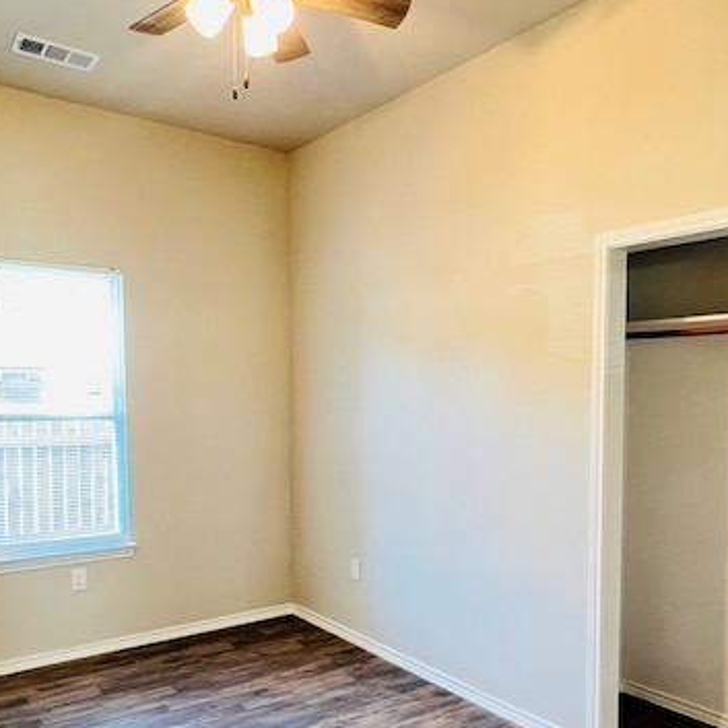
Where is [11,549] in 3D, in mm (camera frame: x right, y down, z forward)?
(-1920, 1026, 3786)

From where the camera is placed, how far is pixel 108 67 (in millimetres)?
3619

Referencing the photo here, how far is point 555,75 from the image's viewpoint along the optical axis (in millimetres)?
3104

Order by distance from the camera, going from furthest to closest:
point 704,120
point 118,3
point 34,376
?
point 34,376
point 118,3
point 704,120

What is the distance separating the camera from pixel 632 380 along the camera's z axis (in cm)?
346

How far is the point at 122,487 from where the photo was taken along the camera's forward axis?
414 cm

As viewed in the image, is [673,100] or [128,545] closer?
[673,100]

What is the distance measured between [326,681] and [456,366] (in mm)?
1793

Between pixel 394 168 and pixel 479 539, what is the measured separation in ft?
6.68

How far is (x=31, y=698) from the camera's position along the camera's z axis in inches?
134

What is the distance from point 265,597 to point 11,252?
8.44 ft

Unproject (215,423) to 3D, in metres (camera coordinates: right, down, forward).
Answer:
(-0.94, 0.40, 4.49)

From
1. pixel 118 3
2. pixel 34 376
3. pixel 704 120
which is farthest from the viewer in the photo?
pixel 34 376

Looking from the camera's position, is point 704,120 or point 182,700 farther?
point 182,700

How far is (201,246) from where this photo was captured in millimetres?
4494

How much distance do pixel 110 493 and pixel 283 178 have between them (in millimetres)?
2325

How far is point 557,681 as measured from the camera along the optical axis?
9.51ft

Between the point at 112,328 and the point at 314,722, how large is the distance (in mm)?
2484

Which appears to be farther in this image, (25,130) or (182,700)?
(25,130)

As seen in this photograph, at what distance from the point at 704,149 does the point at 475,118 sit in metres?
1.19

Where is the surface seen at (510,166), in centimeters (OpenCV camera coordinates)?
(67, -87, 329)

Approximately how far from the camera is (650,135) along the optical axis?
108 inches

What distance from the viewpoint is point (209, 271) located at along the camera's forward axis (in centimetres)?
452
